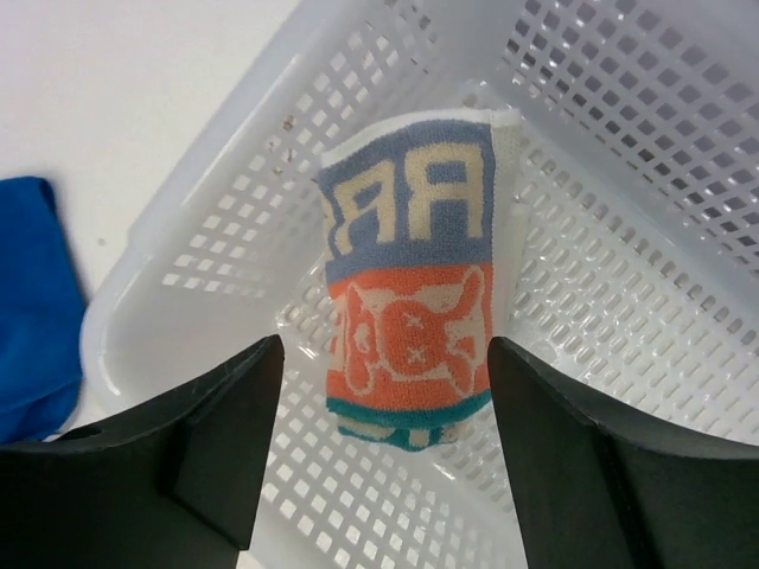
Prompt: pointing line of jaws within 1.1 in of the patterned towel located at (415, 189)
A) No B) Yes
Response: B

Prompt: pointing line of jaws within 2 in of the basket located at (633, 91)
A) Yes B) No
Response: B

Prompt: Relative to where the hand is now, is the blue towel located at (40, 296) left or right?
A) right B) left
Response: B

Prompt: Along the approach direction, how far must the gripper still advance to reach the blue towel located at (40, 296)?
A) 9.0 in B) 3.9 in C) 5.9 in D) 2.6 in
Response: B

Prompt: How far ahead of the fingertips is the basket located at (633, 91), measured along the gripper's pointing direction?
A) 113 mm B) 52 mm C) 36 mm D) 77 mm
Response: A

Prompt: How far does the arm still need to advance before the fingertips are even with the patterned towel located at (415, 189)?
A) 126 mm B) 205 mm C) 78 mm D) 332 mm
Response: C

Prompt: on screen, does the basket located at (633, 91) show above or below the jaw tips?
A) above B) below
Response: A

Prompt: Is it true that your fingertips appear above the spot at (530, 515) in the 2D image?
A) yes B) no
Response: A

